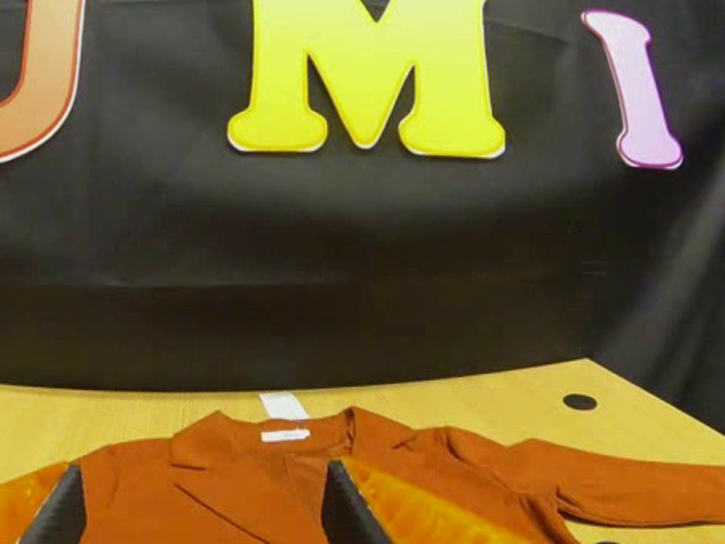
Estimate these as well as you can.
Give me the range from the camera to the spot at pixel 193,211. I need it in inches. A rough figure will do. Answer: 22 inches
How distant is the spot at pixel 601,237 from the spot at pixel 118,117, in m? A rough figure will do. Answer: 0.68 metres
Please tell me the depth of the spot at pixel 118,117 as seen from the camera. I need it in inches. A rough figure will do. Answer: 20 inches
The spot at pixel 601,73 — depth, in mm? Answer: 678 millimetres
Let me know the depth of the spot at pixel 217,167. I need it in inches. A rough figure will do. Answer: 22 inches
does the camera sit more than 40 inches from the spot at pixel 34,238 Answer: no
